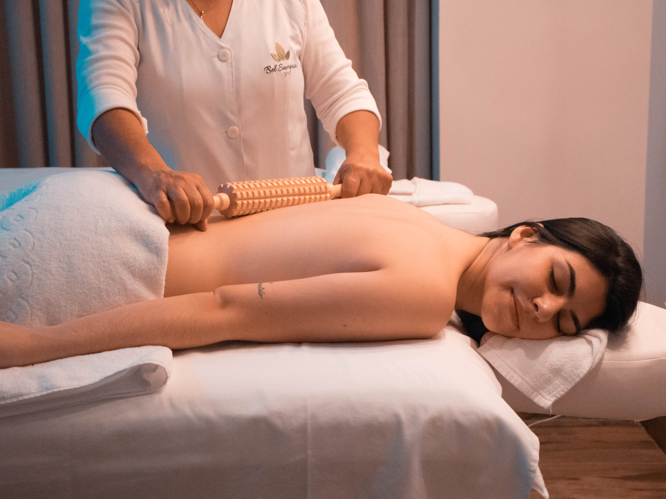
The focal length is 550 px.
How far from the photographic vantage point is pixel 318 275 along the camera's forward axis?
1.07 m

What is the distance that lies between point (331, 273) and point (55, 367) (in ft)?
1.58

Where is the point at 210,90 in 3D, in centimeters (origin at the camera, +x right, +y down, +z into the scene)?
(-31, -40, 139)

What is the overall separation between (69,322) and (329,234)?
489 millimetres

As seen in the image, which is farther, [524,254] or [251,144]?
[251,144]

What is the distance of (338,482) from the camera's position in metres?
0.83

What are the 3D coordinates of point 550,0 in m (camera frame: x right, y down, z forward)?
(0.98, -1.13, 2.49)

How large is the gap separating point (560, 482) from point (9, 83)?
3158 mm

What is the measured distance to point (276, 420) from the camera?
32.0 inches

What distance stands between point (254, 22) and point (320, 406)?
104 cm

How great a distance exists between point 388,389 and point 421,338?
0.22 metres

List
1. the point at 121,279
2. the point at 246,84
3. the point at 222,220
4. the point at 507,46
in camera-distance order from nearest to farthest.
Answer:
the point at 121,279, the point at 222,220, the point at 246,84, the point at 507,46

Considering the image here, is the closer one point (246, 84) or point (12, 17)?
point (246, 84)

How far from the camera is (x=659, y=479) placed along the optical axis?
1570 mm

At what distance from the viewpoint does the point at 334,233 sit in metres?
1.08

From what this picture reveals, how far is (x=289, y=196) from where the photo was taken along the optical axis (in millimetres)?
1215

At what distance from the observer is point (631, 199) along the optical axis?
266 cm

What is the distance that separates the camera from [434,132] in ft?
9.37

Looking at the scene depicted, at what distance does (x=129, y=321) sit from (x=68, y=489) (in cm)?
26

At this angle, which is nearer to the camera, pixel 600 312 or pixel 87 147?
pixel 600 312

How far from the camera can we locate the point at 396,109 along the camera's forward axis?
2.85m

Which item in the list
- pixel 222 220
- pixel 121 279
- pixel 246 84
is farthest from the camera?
pixel 246 84

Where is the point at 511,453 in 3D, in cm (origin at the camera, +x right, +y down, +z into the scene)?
(27, 30, 82)
